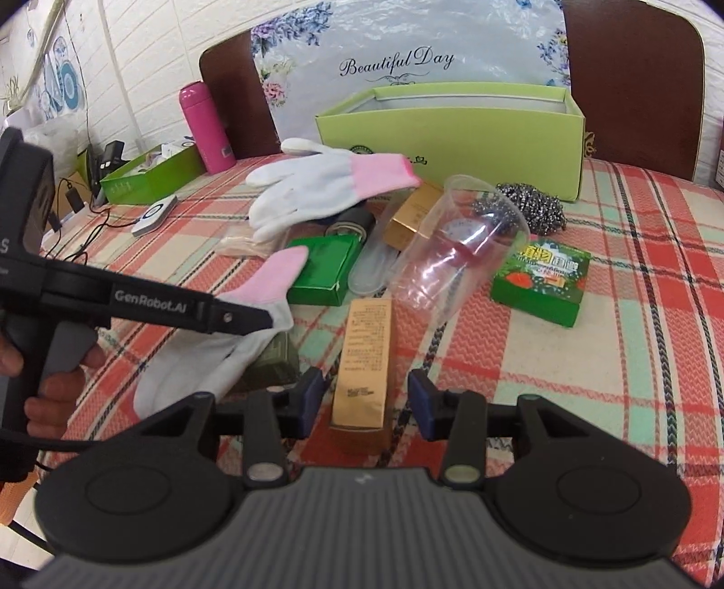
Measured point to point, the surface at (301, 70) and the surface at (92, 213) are 65.5cm apart.
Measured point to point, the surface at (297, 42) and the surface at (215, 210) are 29.8cm apart.
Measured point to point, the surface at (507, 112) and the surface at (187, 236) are 39.3cm apart.
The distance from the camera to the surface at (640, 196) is 26.2cm.
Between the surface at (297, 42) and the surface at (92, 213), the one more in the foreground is the surface at (297, 42).
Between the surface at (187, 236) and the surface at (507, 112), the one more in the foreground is the surface at (507, 112).
